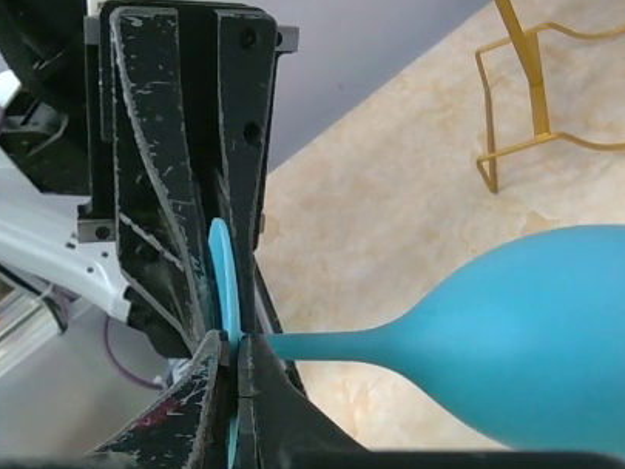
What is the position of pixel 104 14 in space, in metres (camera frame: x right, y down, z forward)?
(-0.069, -0.073, 0.198)

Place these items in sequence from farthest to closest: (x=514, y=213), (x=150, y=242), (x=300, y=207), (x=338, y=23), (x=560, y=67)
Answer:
(x=338, y=23) → (x=300, y=207) → (x=560, y=67) → (x=514, y=213) → (x=150, y=242)

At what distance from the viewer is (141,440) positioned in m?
0.079

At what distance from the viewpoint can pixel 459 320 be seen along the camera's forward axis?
17.7 centimetres

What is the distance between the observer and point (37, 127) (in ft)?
1.055

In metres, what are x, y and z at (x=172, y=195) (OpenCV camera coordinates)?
(-0.046, -0.013, 0.193)

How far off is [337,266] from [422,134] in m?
0.174

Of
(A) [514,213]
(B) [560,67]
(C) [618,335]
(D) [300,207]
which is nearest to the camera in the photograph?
(C) [618,335]

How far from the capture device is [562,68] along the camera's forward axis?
0.611 metres

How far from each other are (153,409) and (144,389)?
24.02 inches

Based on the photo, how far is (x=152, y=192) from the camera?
219 millimetres

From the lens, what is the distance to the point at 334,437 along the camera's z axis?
0.084 m

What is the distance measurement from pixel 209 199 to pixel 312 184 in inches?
20.56

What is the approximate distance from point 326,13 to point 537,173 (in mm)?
348

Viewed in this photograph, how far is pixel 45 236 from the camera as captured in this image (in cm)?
48.5

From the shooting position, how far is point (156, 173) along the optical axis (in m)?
0.194

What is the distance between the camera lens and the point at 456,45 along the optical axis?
0.730 m

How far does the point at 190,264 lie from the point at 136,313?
1.087ft

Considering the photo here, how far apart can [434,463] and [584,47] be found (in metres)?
0.661

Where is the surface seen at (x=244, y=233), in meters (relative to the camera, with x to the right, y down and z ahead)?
(-0.023, 0.000, 0.198)

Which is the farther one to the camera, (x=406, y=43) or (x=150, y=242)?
(x=406, y=43)

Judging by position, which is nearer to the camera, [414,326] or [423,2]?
[414,326]

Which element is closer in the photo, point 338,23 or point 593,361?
point 593,361
